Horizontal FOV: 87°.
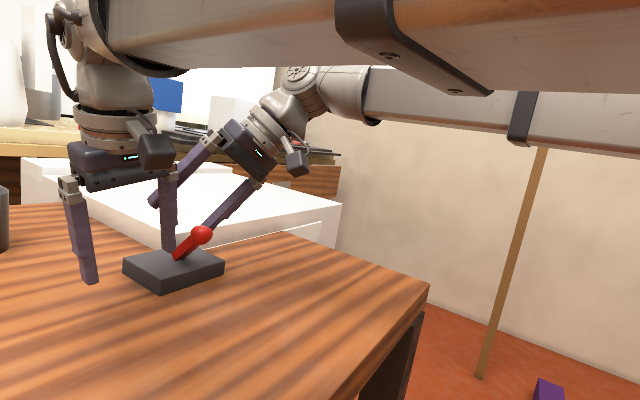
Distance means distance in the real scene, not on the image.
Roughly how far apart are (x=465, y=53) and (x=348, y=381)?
353 millimetres

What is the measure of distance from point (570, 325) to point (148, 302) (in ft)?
7.955

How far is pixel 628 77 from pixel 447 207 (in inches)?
94.90

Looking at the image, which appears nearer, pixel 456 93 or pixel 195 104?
pixel 456 93

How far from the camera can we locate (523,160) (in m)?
2.090

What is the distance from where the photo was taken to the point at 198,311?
421mm

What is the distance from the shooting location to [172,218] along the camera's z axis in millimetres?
413

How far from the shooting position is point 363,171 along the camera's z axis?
265.8 cm

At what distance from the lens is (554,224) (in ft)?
6.663

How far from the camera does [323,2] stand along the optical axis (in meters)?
0.091

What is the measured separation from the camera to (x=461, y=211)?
7.548 feet

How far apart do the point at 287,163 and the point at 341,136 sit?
7.818ft

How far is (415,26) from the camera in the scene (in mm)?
69

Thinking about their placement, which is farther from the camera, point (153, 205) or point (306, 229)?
point (306, 229)

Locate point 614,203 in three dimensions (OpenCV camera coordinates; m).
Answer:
(1.630, 0.019, 1.879)

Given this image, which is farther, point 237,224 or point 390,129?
point 390,129

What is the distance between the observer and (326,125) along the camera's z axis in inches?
110.30

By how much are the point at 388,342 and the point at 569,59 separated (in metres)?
0.452

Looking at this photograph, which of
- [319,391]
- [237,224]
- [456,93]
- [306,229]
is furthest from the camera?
[306,229]

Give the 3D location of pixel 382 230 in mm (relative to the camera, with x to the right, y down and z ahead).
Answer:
(481, 235, 2611)

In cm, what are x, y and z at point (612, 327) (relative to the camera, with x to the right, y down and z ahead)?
(165.7, 72.2, 192.4)

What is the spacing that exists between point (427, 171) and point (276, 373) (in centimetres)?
224.5

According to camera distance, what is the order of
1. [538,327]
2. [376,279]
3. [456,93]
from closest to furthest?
[456,93], [376,279], [538,327]
